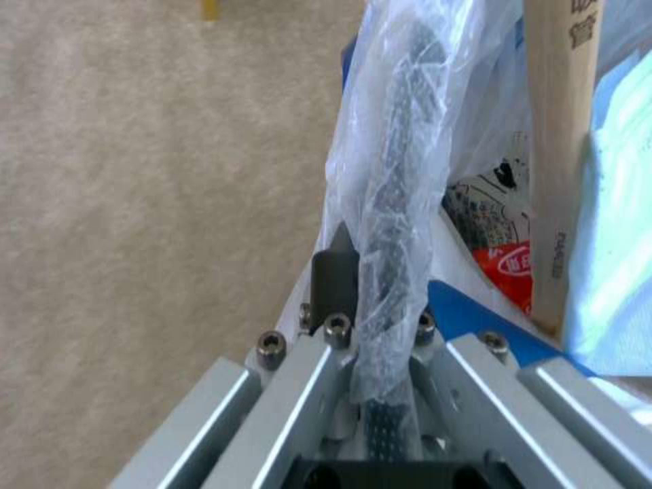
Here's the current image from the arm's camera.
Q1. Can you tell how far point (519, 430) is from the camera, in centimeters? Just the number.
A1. 6.5

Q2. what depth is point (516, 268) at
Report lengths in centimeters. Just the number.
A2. 22.2

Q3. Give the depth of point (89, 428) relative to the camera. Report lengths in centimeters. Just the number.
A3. 38.2

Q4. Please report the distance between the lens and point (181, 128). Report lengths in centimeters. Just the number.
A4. 50.7

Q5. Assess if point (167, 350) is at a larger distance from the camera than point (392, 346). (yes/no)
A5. yes

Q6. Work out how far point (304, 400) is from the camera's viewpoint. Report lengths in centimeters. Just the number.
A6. 7.4

